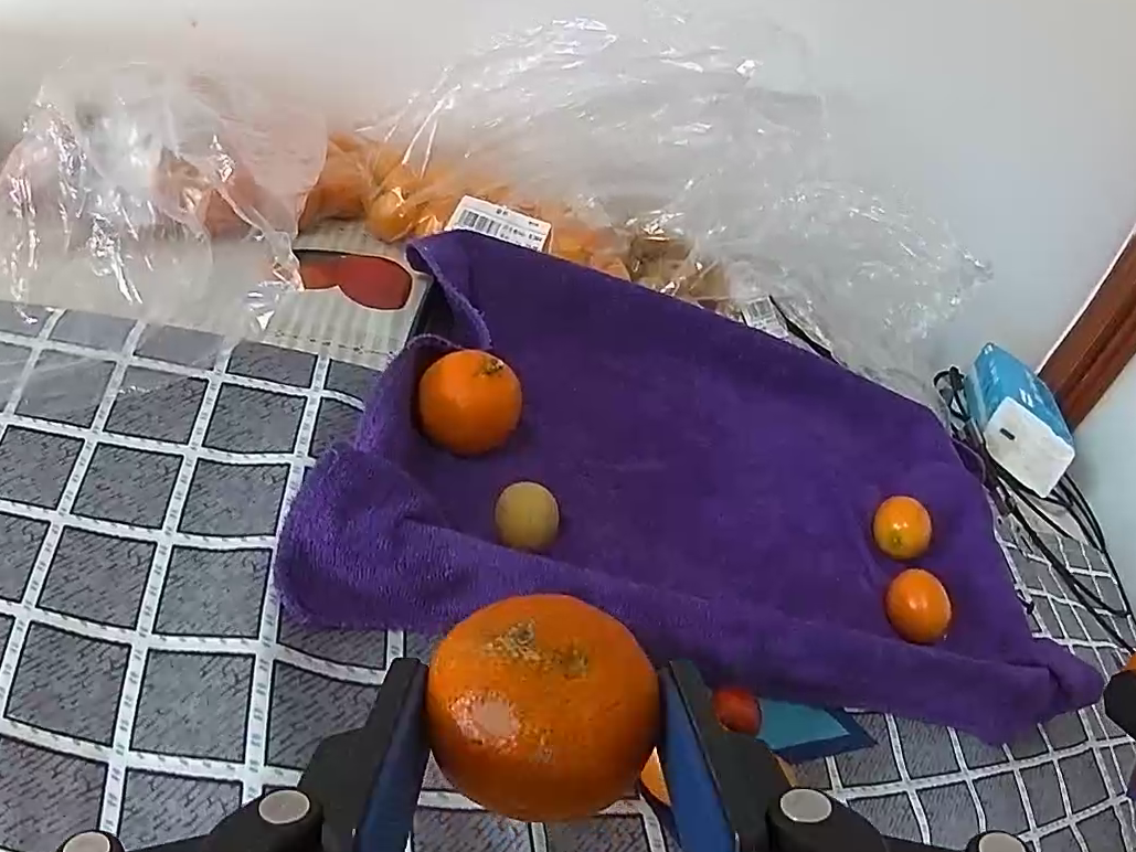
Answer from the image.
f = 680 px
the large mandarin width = 3.8 centimetres
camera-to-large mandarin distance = 10.0 centimetres
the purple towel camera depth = 32.5 centimetres
